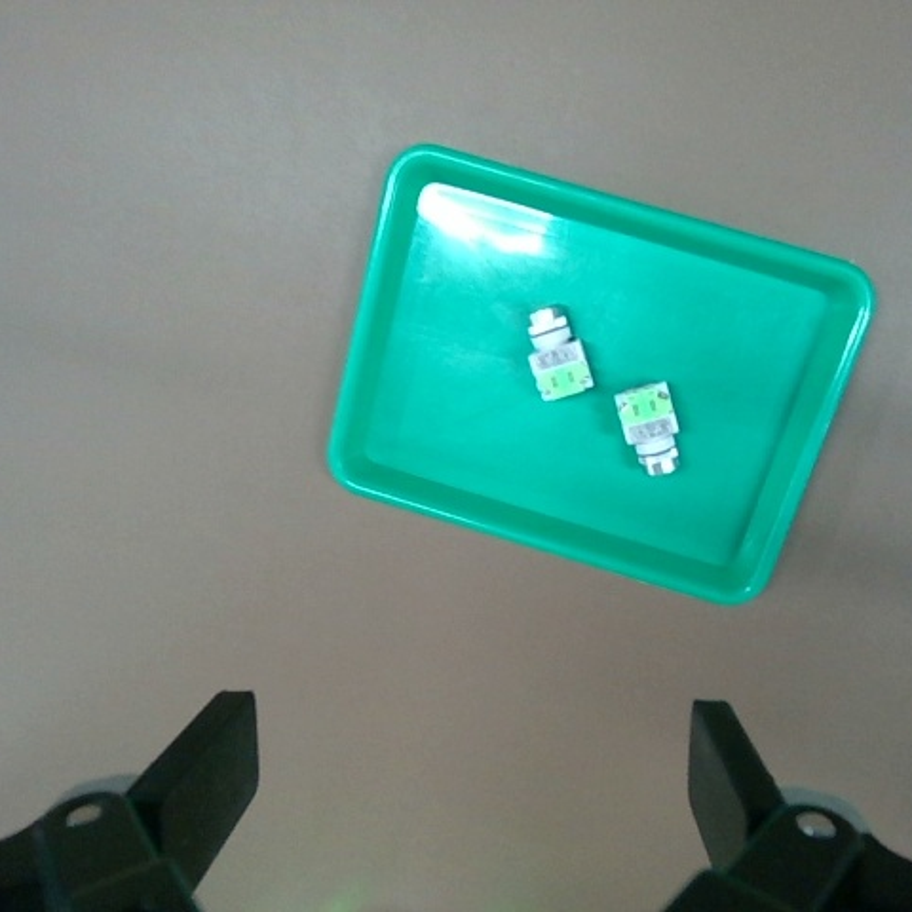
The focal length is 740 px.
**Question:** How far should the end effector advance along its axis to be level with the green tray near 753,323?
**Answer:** 368 millimeters ahead.

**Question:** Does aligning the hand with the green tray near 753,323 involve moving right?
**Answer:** Yes.

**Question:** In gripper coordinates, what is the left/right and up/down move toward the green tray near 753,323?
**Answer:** The gripper should go 174 millimeters to the right and 130 millimeters up.

